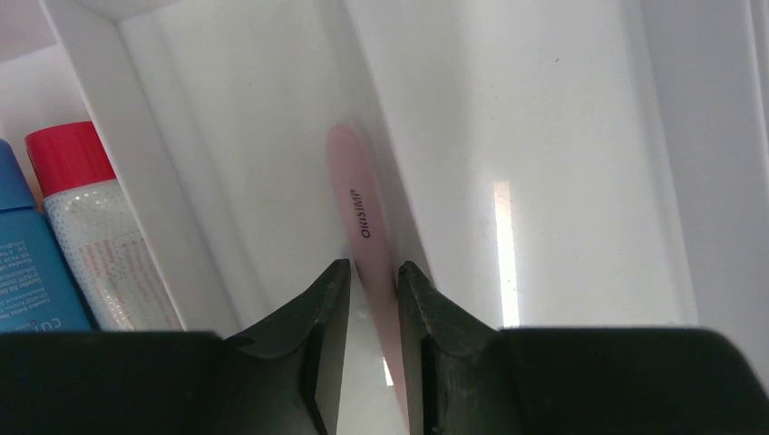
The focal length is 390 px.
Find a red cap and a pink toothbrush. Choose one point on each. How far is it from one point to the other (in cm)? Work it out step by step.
Red cap: pixel (68, 156), depth ≈ 12.0 cm
Pink toothbrush: pixel (351, 167), depth ≈ 13.6 cm
Difference across the image ≈ 8.6 cm
Depth difference = 13.6 − 12.0 = 1.6 cm
Distance = √(difference across the image² + depth difference²) = √(8.6² + 1.6²) = 8.7 cm
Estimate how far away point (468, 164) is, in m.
0.146
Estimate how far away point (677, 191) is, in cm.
15.0
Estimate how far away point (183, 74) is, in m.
0.139
